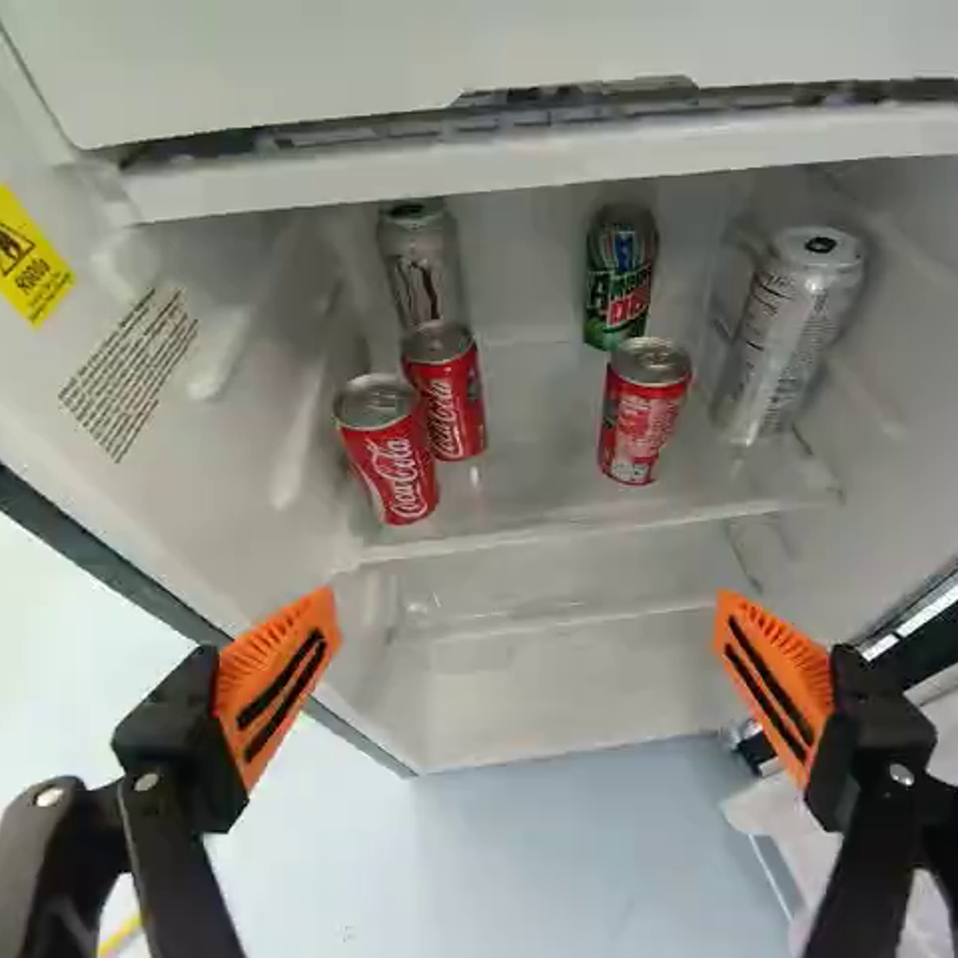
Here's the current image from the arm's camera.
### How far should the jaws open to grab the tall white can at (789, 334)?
The physical width of the tall white can at (789, 334) comes out to 6.2 centimeters.

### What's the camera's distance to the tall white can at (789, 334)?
Looking through the camera, the tall white can at (789, 334) is about 32.2 centimeters away.

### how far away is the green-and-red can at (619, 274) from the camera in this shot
The green-and-red can at (619, 274) sits 42.9 centimeters from the camera.

